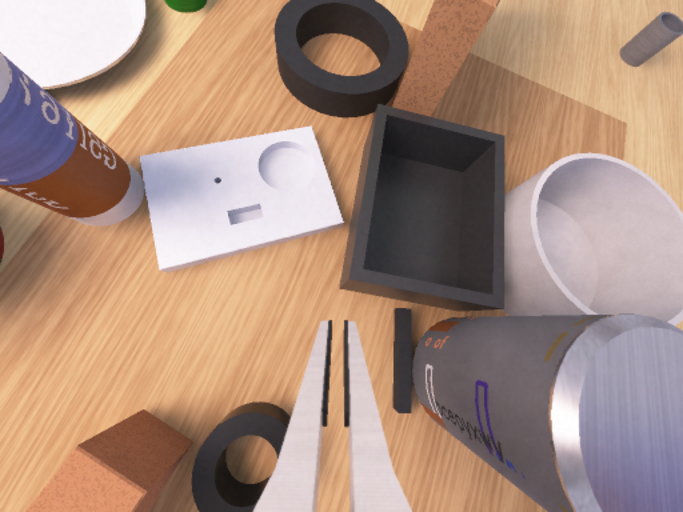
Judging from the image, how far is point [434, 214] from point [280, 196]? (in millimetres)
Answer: 116
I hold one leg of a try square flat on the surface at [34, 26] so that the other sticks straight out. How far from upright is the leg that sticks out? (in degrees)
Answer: 0
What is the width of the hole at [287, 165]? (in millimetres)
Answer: 42
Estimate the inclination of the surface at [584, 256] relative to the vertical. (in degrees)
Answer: 90
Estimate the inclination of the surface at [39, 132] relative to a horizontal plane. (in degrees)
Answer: 90
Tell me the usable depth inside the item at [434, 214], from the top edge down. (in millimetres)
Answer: 38
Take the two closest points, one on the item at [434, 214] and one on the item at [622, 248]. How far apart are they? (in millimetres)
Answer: 7
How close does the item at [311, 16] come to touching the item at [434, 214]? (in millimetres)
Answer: 29
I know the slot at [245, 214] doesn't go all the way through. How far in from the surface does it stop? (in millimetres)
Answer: 8
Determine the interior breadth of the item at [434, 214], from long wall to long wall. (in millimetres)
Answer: 77
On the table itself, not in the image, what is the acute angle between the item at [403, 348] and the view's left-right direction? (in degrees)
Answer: 86
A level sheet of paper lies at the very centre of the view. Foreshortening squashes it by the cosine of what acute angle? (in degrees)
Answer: 16
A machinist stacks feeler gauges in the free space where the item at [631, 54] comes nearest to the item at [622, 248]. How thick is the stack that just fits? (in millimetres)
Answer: 222
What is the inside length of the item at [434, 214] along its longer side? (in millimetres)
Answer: 105
